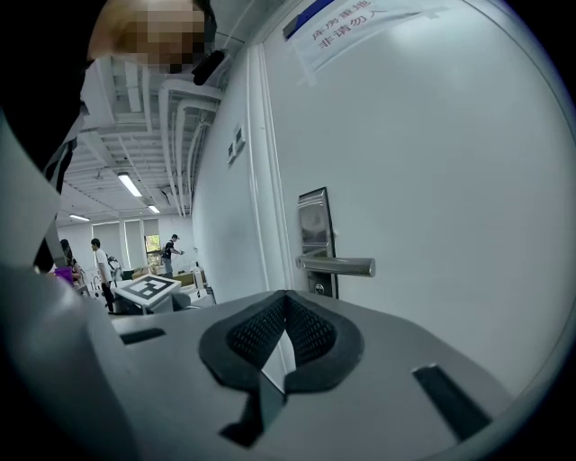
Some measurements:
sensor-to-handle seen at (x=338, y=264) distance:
16.9 cm
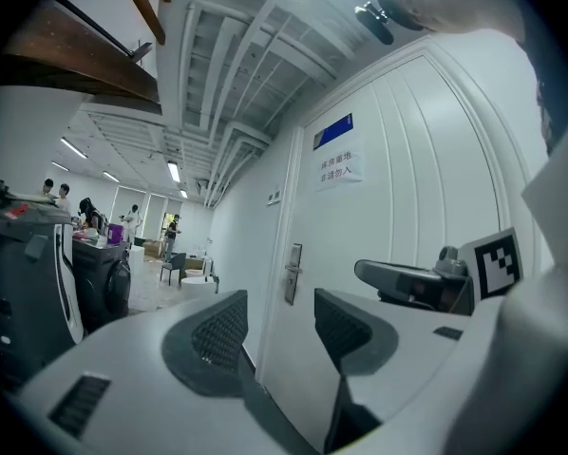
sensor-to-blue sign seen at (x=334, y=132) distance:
67.3 cm
